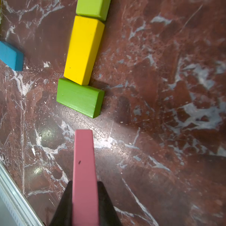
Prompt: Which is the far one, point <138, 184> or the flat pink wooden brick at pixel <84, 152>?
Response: point <138, 184>

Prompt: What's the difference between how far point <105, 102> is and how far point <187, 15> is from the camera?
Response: about 3.8 centimetres

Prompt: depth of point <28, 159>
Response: about 24.0 centimetres

